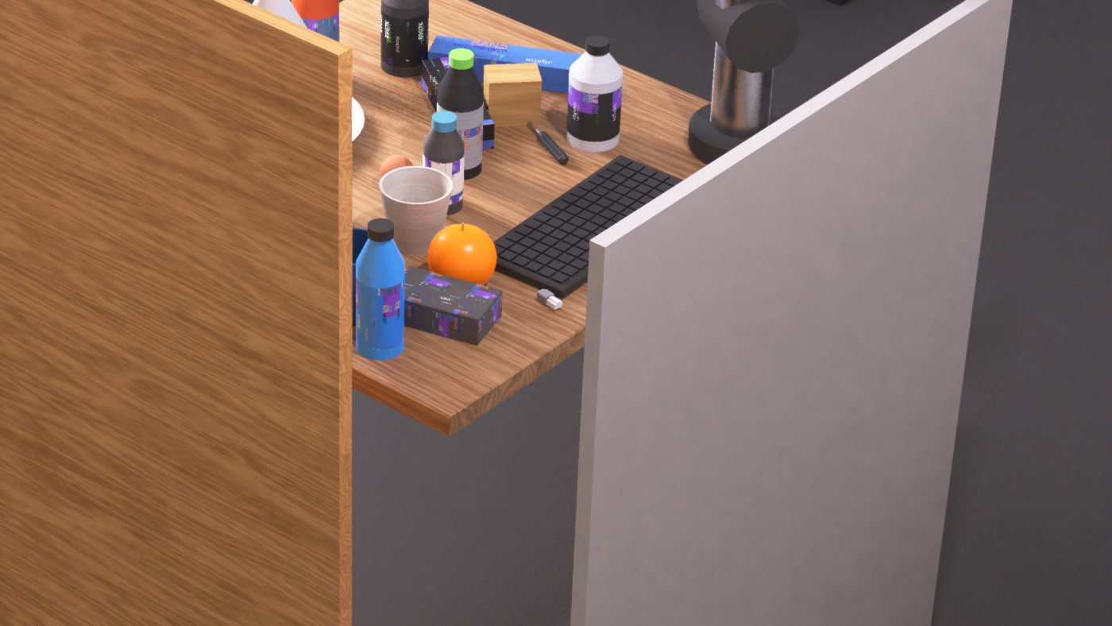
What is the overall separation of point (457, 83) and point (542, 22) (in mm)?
2018

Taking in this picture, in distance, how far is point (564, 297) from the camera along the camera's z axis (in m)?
3.691

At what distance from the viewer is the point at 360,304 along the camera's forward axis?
354.4 centimetres

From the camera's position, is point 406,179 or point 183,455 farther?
point 406,179

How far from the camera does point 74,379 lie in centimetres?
357.7

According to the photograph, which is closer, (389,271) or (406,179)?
(389,271)

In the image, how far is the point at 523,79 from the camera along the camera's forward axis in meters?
3.999

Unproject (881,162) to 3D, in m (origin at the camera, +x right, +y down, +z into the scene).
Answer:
(0.375, -0.174, 3.619)

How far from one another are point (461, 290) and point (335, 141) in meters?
0.551

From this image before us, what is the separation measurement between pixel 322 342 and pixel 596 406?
29.7 centimetres

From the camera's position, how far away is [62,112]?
3380 millimetres

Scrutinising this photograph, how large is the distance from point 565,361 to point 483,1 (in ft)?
3.932

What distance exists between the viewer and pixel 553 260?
147.13 inches

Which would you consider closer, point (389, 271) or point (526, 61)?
point (389, 271)

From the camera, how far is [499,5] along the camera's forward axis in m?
5.896

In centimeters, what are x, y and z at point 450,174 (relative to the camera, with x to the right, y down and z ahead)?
(-12.8, -16.8, 380.8)

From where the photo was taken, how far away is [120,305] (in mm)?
3460
